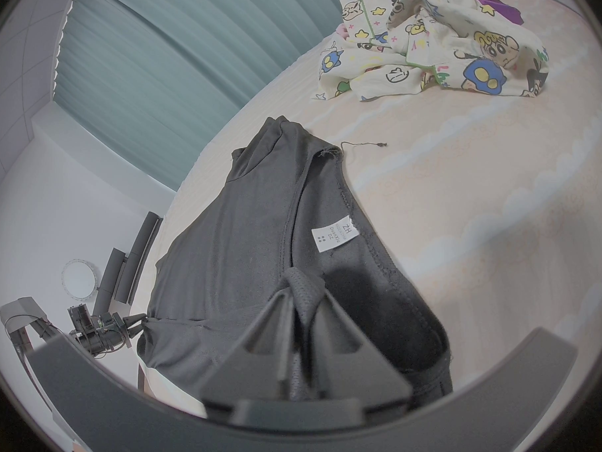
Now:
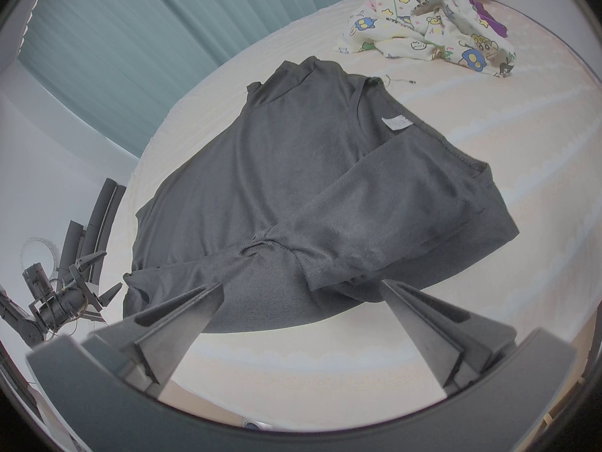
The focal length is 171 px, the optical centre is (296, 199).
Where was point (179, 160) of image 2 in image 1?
[189, 219]
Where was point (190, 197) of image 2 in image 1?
[184, 266]
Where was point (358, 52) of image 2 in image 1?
[334, 97]
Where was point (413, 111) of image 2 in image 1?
[366, 208]
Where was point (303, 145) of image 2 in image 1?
[249, 244]
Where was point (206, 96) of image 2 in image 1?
[221, 147]
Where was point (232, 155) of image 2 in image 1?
[211, 233]
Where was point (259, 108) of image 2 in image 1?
[238, 180]
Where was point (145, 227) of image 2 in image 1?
[160, 278]
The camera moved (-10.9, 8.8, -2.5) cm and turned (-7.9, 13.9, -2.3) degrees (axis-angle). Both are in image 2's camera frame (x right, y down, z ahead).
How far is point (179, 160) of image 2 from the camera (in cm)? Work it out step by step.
Same point in image 1: (189, 219)
Lens distortion: too large to triangulate
Depth: about 39.4 cm
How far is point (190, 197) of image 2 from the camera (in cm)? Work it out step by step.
Same point in image 1: (184, 266)
Lens distortion: too large to triangulate
Depth: about 27.1 cm
